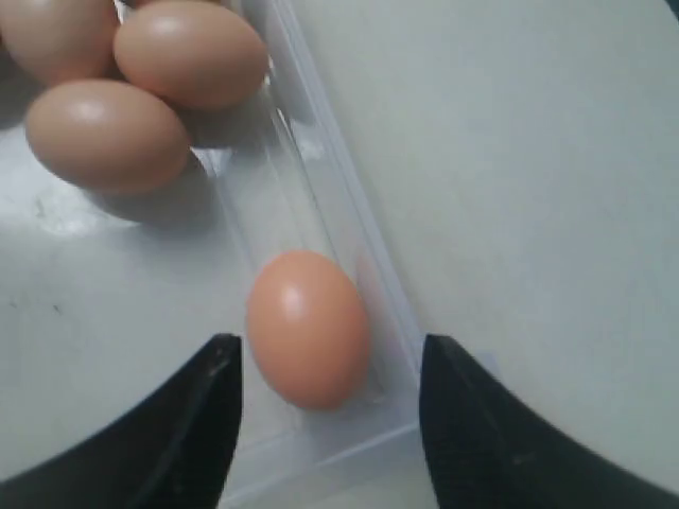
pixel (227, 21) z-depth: 0.194 m.
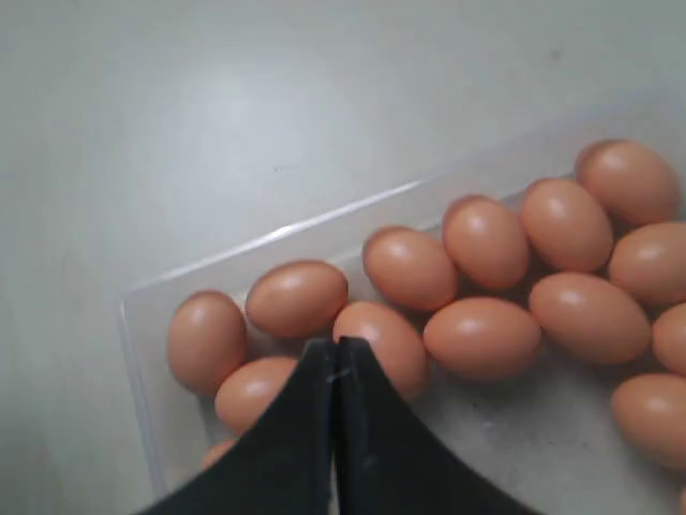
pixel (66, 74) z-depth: 0.403 m.
